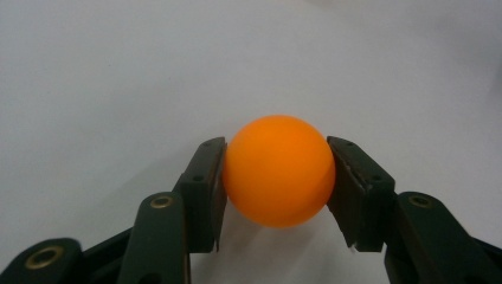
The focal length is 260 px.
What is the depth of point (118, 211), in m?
0.111
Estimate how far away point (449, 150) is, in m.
0.167
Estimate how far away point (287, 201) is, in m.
0.077
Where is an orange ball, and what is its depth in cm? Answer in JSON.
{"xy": [280, 161], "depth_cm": 7.6}
